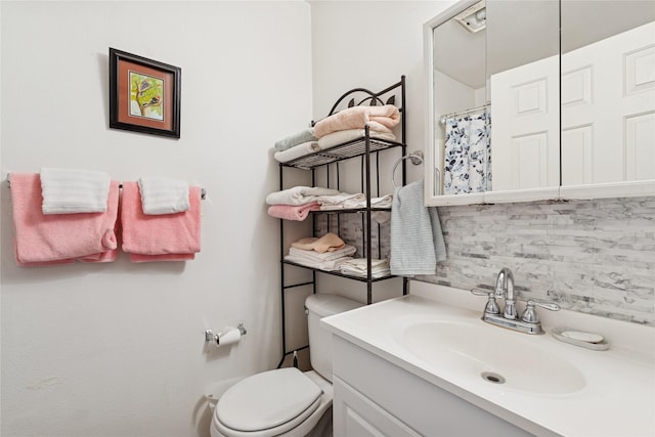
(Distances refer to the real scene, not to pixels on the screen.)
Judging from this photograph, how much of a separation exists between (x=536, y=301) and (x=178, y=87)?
1.59 metres

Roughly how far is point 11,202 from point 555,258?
1734mm

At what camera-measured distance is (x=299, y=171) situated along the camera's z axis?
1.67 metres

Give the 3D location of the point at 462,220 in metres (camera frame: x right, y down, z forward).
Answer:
(0.49, 0.01, 1.02)

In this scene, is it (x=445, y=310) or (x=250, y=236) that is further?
(x=250, y=236)

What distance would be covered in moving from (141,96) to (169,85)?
5.1 inches

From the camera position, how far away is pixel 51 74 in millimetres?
1015

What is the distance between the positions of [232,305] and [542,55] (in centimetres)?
155

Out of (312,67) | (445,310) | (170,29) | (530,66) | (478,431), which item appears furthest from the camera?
(312,67)

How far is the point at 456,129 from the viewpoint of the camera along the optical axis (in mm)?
987

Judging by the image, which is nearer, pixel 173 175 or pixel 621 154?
pixel 621 154

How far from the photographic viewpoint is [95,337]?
109 centimetres

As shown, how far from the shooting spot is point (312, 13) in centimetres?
172

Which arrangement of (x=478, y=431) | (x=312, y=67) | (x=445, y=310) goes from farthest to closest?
1. (x=312, y=67)
2. (x=445, y=310)
3. (x=478, y=431)

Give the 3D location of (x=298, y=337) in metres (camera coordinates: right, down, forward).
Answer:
(-0.17, 0.70, 1.65)

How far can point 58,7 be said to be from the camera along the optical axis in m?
1.02

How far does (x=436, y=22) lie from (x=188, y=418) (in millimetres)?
1943

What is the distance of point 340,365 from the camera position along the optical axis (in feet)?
2.86

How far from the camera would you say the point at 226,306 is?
1.41 metres

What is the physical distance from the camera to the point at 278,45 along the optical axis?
1.59 meters

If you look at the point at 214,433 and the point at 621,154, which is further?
the point at 214,433

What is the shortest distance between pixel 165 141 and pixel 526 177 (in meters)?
1.38

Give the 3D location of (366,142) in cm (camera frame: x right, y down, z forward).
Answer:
(15, -29, 108)
